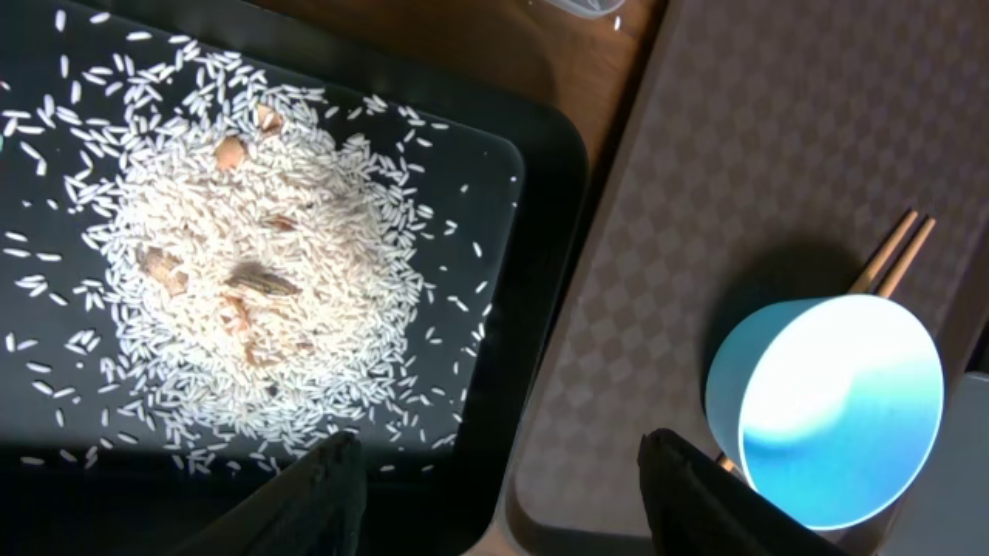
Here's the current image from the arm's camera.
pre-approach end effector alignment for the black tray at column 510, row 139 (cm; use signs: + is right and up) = 0.6, 3.1
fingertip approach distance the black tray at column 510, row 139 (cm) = 14.8
